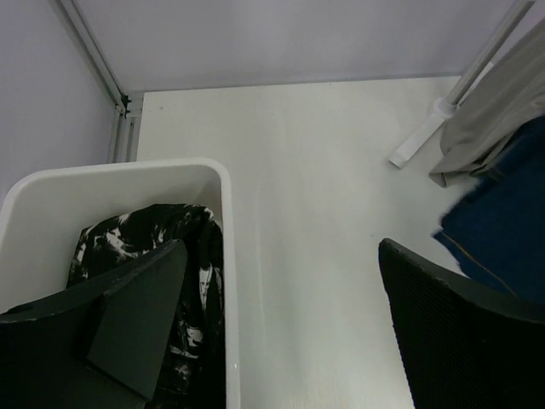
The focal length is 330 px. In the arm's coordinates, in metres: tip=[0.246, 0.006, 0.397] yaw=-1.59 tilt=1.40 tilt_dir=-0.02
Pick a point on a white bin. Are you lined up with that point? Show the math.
White bin: at (48, 208)
Spot straight below the gripper: (278, 350)
Offset right in the image ≈ -0.309 m
Offset up in the image ≈ 0.156 m
Image right, in the arm's axes = (cos(yaw), sin(yaw)) = (cos(-1.59), sin(-1.59)) = (-0.019, -1.000)
Image up, in the arm's axes = (-sin(yaw), cos(yaw)) = (1.000, -0.019)
Move = offset right * image right + offset up * image up = -0.309 * (-0.019, -1.000) + 0.156 * (1.000, -0.019) = (0.162, 0.306) m
Target = tip + move = (0.246, 0.006) + (0.162, 0.306) = (0.408, 0.312) m
Length of the move = sqrt(0.162^2 + 0.306^2) = 0.346 m
Lined up (within 0.02 m)? 0.346 >= 0.02, so no
